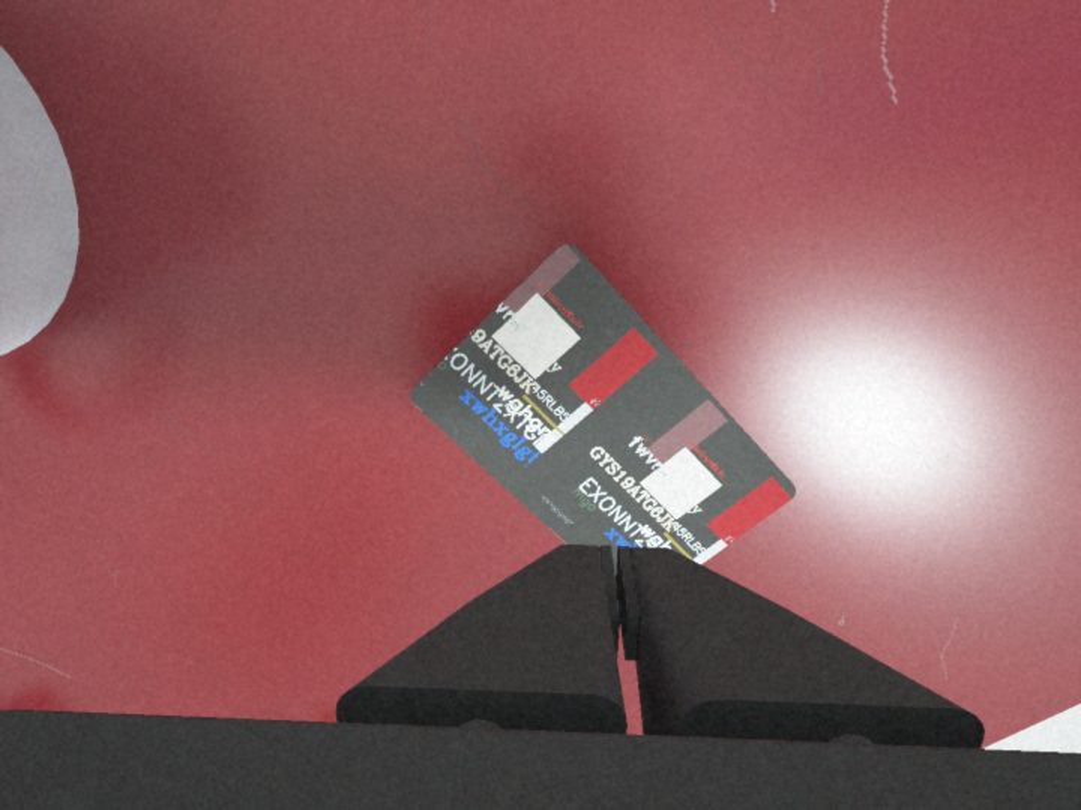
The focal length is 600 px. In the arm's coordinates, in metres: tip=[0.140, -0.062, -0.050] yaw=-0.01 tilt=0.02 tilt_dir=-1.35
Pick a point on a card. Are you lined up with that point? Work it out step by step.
Card: at (599, 420)
Going straight down, the gripper lands at: (600, 460)
Gap right in the picture ≈ 0.000 m
Gap up in the picture ≈ 0.010 m
Picture right, in the arm's axes = (cos(yaw), sin(yaw)) = (cos(-0.01), sin(-0.01)) = (1.000, -0.010)
Picture up, in the arm's axes = (-sin(yaw), cos(yaw)) = (0.010, 1.000)
Move = gap right × picture right + gap up × picture up = 0.000 × (1.000, -0.010) + 0.010 × (0.010, 1.000) = (0.000, 0.010) m
Goal = tip + move = (0.140, -0.062) + (0.000, 0.010) = (0.140, -0.052) m
Distance to move = √(0.000² + 0.010²) = 0.010 m
Lined up (within 0.02 m)? 0.010 < 0.02, so yes
